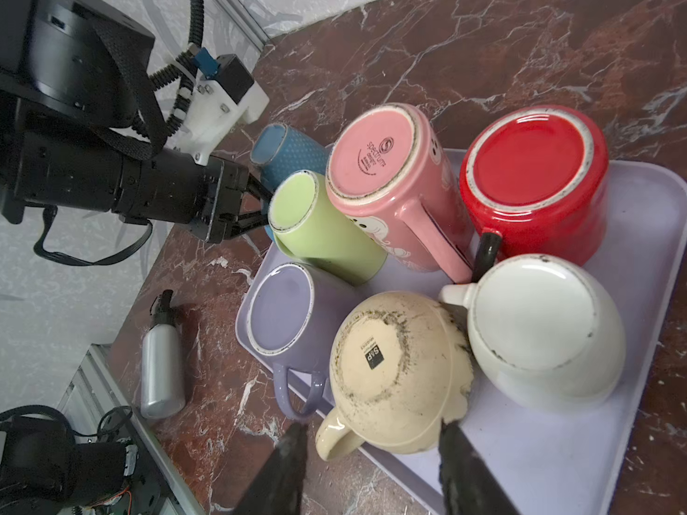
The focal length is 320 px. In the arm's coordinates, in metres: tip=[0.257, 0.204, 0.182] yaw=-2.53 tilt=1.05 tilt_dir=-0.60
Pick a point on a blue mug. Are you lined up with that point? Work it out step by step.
Blue mug: pixel (286, 149)
Going straight down, the gripper lands at: (491, 433)
Error right in the picture: about -0.127 m
Error up in the picture: about 0.231 m
Picture right, in the arm's axes = (cos(yaw), sin(yaw)) = (cos(-2.53), sin(-2.53)) = (-0.819, -0.574)
Picture up, in the arm's axes = (-sin(yaw), cos(yaw)) = (0.574, -0.819)
Move = error right * picture right + error up * picture up = -0.127 * (-0.819, -0.574) + 0.231 * (0.574, -0.819) = (0.237, -0.116) m
New position = tip + move = (0.257, 0.204) + (0.237, -0.116) = (0.494, 0.088) m
Length of the move = sqrt(0.237^2 + (-0.116)^2) = 0.264 m
Lined up (within 0.02 m)? 0.264 >= 0.02, so no
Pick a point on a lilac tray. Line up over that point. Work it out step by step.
Lilac tray: pixel (538, 440)
Going straight down, the gripper lands at: (491, 433)
Error right in the picture: about 0.029 m
Error up in the picture: about -0.004 m
Picture right, in the arm's axes = (cos(yaw), sin(yaw)) = (cos(-2.53), sin(-2.53)) = (-0.819, -0.574)
Picture up, in the arm's axes = (-sin(yaw), cos(yaw)) = (0.574, -0.819)
Move = error right * picture right + error up * picture up = 0.029 * (-0.819, -0.574) + (-0.004) * (0.574, -0.819) = (-0.026, -0.013) m
New position = tip + move = (0.257, 0.204) + (-0.026, -0.013) = (0.231, 0.191) m
Length of the move = sqrt((-0.026)^2 + (-0.013)^2) = 0.029 m
Already lined up (within 0.02 m)? 0.029 >= 0.02, so no
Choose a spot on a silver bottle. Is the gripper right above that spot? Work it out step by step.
Silver bottle: pixel (160, 362)
Going straight down, the gripper lands at: (491, 433)
Error right in the picture: about -0.400 m
Error up in the picture: about 0.081 m
Picture right, in the arm's axes = (cos(yaw), sin(yaw)) = (cos(-2.53), sin(-2.53)) = (-0.819, -0.574)
Picture up, in the arm's axes = (-sin(yaw), cos(yaw)) = (0.574, -0.819)
Move = error right * picture right + error up * picture up = -0.400 * (-0.819, -0.574) + 0.081 * (0.574, -0.819) = (0.374, 0.163) m
New position = tip + move = (0.257, 0.204) + (0.374, 0.163) = (0.631, 0.367) m
Length of the move = sqrt(0.374^2 + 0.163^2) = 0.408 m
Lined up (within 0.02 m)? 0.408 >= 0.02, so no
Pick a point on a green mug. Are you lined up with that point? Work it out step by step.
Green mug: pixel (320, 227)
Going straight down, the gripper lands at: (491, 433)
Error right in the picture: about -0.091 m
Error up in the picture: about 0.143 m
Picture right, in the arm's axes = (cos(yaw), sin(yaw)) = (cos(-2.53), sin(-2.53)) = (-0.819, -0.574)
Picture up, in the arm's axes = (-sin(yaw), cos(yaw)) = (0.574, -0.819)
Move = error right * picture right + error up * picture up = -0.091 * (-0.819, -0.574) + 0.143 * (0.574, -0.819) = (0.157, -0.065) m
New position = tip + move = (0.257, 0.204) + (0.157, -0.065) = (0.414, 0.139) m
Length of the move = sqrt(0.157^2 + (-0.065)^2) = 0.170 m
Lined up (within 0.02 m)? 0.170 >= 0.02, so no
